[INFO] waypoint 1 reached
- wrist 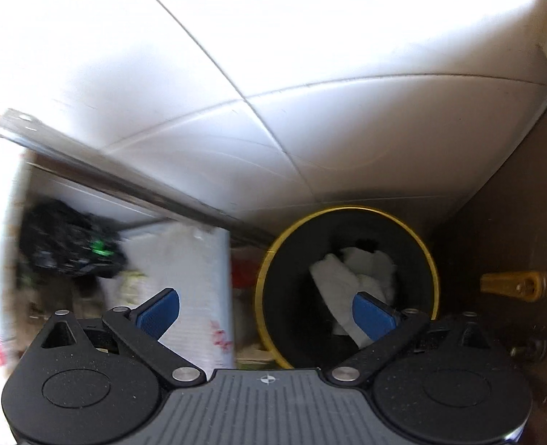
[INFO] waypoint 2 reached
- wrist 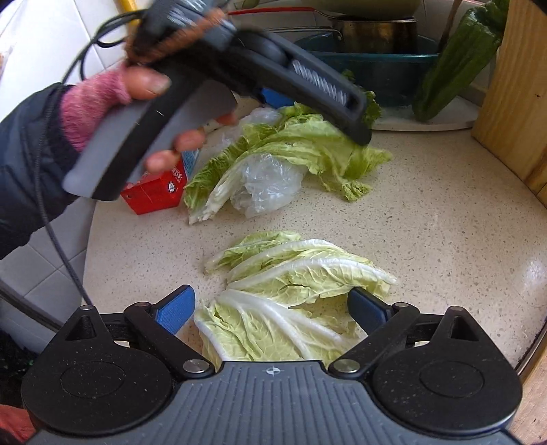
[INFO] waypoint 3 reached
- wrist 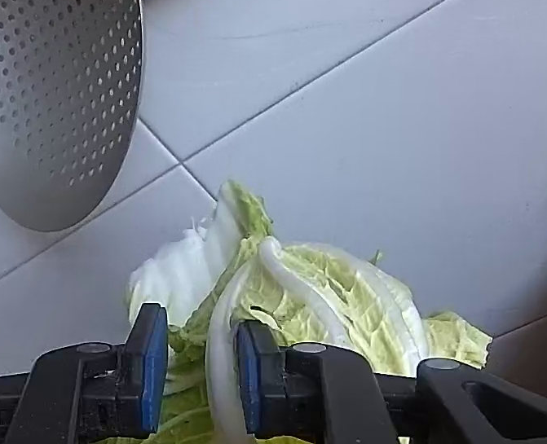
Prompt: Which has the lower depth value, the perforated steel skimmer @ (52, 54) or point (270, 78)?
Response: perforated steel skimmer @ (52, 54)

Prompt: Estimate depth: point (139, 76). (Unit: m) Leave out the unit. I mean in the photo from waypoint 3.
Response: 0.222

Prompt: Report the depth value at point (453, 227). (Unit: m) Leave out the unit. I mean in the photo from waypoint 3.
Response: 0.372

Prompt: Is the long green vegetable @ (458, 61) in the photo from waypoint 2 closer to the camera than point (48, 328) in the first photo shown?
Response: No.

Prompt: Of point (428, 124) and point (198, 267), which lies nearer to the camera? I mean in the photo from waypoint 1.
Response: point (428, 124)

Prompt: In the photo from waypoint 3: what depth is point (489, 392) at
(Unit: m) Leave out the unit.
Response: 0.084

